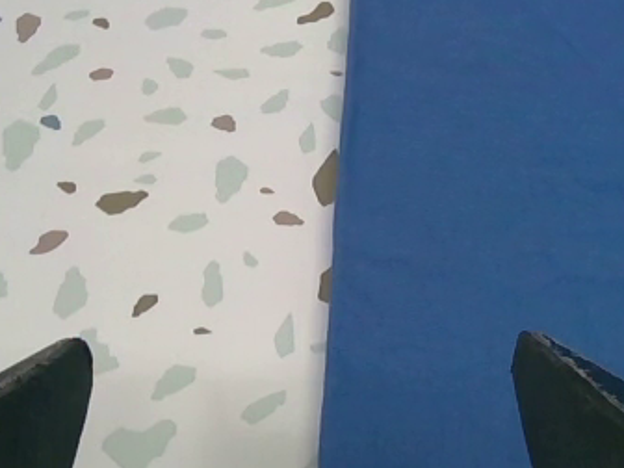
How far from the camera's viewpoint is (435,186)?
25.9cm

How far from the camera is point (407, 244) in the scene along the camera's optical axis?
0.246 meters

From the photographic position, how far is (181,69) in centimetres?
31.4

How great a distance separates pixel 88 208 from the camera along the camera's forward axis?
0.898 feet

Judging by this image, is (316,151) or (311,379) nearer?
(311,379)

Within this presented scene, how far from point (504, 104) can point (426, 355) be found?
11.1 cm

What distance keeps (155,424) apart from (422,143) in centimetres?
13.7

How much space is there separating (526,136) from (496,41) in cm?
5.4

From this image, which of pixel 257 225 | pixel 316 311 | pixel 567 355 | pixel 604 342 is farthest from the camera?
pixel 257 225

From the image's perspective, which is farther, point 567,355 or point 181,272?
point 181,272

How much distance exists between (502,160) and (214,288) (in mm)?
113

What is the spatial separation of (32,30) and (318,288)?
197mm

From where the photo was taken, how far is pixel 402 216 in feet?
0.831

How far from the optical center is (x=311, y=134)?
285 millimetres

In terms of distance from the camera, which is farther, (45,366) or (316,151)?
(316,151)

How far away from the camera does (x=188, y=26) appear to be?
331 mm

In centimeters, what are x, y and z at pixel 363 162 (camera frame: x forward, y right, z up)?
(26.9, 1.9, 2.7)

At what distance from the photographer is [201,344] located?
0.775 ft

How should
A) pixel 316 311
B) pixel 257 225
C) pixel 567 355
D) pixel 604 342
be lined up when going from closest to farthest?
pixel 567 355 < pixel 604 342 < pixel 316 311 < pixel 257 225

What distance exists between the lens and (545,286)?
231 millimetres

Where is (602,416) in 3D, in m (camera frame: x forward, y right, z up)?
(0.101, 0.041, -0.026)

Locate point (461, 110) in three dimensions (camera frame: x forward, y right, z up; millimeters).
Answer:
(279, 58, 48)

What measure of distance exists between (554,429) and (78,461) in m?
0.150
